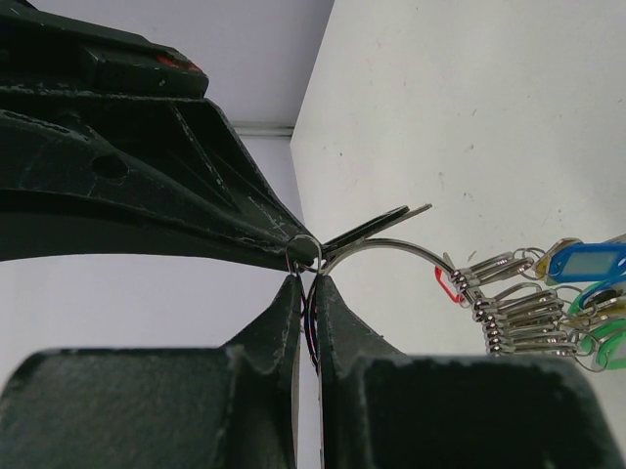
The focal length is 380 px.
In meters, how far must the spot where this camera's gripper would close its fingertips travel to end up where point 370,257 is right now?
0.406

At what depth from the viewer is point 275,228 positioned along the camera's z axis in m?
0.145

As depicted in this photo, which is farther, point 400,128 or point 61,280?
point 61,280

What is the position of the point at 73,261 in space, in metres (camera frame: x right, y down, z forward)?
(-0.459, 0.044, 0.728)

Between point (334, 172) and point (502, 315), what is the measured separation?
515mm

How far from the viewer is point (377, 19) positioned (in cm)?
48.6

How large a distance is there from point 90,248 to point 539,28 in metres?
0.311

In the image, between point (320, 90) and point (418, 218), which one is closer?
point (418, 218)

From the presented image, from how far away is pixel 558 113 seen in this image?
25.8 cm

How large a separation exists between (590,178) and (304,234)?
0.666 ft

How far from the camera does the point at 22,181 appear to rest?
100 millimetres

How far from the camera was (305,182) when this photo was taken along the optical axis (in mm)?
822

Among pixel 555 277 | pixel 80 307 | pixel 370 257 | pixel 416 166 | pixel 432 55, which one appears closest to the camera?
pixel 555 277

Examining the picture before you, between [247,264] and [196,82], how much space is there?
0.248 ft

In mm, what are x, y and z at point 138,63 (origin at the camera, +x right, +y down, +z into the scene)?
(-59, -58, 127)

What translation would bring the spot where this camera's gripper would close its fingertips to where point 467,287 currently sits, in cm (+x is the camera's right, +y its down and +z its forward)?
(7.2, 0.5, 3.0)

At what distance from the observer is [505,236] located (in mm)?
310

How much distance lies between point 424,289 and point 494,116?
0.642ft

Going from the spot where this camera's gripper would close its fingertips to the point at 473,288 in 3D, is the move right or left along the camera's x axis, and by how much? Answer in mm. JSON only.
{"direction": "right", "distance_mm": 75}

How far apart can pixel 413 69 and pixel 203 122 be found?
332 millimetres

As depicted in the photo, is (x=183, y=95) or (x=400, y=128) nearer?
(x=183, y=95)

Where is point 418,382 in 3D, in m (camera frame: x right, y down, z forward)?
(0.009, 0.012, 0.033)

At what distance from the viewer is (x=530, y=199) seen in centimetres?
28.4

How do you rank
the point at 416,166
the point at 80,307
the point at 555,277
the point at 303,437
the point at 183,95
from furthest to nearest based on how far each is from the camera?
the point at 80,307 → the point at 416,166 → the point at 555,277 → the point at 183,95 → the point at 303,437

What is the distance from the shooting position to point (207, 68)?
0.760m

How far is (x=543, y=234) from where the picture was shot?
0.275m

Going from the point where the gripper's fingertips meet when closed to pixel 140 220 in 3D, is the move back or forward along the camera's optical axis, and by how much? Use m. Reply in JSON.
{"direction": "back", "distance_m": 0.026}
